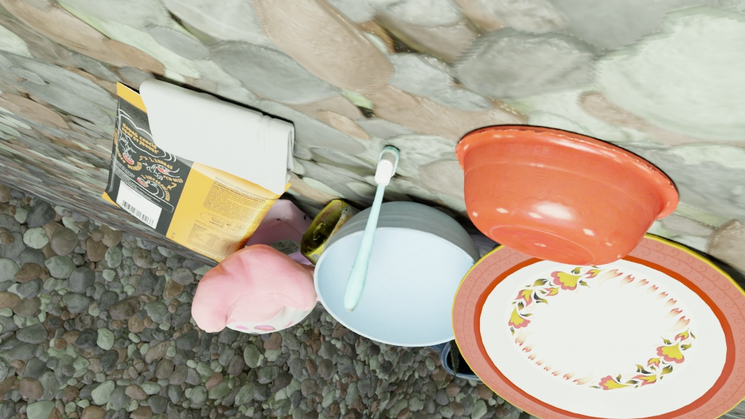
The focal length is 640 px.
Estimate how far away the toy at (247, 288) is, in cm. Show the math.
Endpoints: (192, 299), (317, 299)
Actual span ≈ 13.7 cm
Span in the image = 317 - 192 = 125 px
Depth = focal length * actual span / span in the image = 640 * 13.7 / 125 = 70.1 cm
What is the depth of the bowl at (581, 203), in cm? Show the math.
Endpoints: (456, 154), (678, 203)
Actual span ≈ 13.5 cm
Span in the image = sqrt((678 - 456)^2 + (203 - 154)^2) = 227 px
Depth = focal length * actual span / span in the image = 640 * 13.5 / 227 = 38.1 cm
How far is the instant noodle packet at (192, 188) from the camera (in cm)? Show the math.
Endpoints: (116, 85), (285, 188)
Actual span ≈ 19.3 cm
Span in the image = sqrt((285 - 116)^2 + (188 - 85)^2) = 198 px
Depth = focal length * actual span / span in the image = 640 * 19.3 / 198 = 62.4 cm
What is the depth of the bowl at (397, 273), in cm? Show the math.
Endpoints: (316, 261), (476, 261)
Actual span ≈ 14.2 cm
Span in the image = 476 - 316 = 160 px
Depth = focal length * actual span / span in the image = 640 * 14.2 / 160 = 56.8 cm
